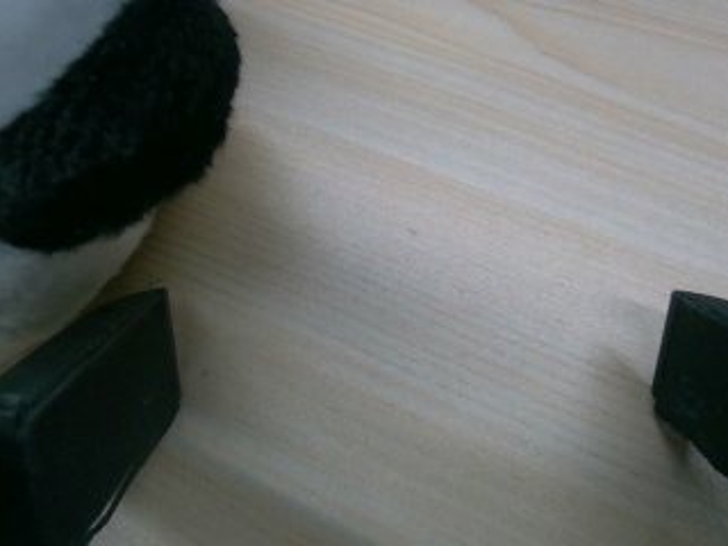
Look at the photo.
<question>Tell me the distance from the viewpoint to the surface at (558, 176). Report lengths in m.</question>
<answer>Around 0.121 metres</answer>
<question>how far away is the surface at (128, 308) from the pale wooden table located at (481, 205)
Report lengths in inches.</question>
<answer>Around 3.1 inches</answer>
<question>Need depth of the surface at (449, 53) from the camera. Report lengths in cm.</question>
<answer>Around 14.1 centimetres</answer>
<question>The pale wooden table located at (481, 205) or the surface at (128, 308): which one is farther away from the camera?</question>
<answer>The pale wooden table located at (481, 205)</answer>
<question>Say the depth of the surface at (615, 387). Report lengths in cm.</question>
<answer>Around 9.8 centimetres</answer>
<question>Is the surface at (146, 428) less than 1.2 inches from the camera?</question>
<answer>No</answer>
